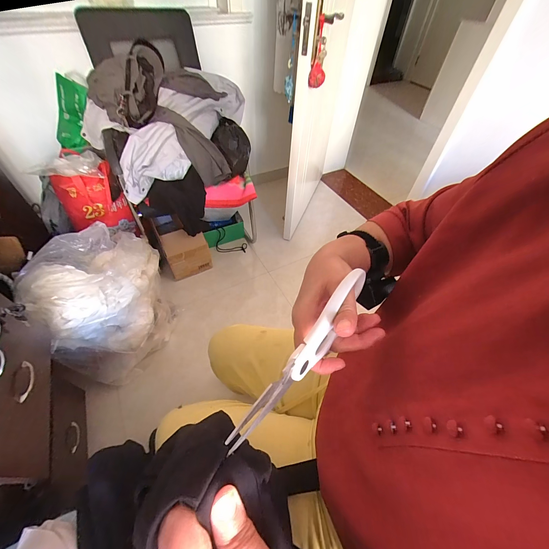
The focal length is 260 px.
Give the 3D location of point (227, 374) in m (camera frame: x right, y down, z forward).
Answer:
(-0.106, 0.225, 0.583)

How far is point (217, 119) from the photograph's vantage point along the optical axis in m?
1.01

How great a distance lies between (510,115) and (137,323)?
1640 mm

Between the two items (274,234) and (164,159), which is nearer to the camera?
(164,159)

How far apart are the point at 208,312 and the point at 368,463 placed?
112.0cm

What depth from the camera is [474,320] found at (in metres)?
0.21

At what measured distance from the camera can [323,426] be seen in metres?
0.34

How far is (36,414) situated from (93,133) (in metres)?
1.00

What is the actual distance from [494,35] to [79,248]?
150.7 centimetres

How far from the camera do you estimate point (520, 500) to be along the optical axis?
0.14 metres

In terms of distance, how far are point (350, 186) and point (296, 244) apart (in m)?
0.73

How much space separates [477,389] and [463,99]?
49.45 inches

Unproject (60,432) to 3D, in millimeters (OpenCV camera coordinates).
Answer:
(-579, 427, 700)

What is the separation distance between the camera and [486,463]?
16.5 cm

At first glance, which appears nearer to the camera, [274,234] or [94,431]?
[94,431]

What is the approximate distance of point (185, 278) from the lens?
1360 mm

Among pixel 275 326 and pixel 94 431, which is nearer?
pixel 94 431

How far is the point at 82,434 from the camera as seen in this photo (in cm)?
75.6

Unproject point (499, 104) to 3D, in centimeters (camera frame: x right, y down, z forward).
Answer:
(88.8, -66.9, 102.0)

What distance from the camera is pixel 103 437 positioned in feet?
2.88

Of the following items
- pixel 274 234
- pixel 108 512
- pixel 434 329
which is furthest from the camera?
pixel 274 234

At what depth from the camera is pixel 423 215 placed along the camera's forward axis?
13.91 inches

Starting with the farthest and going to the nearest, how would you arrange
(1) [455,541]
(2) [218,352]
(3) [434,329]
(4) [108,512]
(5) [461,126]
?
(5) [461,126] > (2) [218,352] > (4) [108,512] > (3) [434,329] > (1) [455,541]
